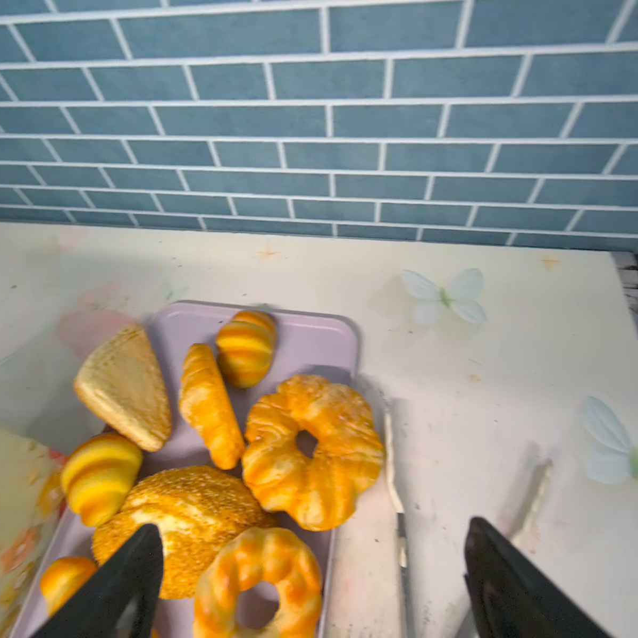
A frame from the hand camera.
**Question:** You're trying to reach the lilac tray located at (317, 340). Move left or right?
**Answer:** right

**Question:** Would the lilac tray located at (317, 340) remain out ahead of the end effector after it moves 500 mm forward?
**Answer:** no

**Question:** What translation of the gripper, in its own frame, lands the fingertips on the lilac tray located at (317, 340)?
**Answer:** right: 18 mm; down: 121 mm; forward: 338 mm

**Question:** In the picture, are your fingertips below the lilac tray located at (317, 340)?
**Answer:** yes

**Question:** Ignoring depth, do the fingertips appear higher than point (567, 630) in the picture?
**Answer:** yes

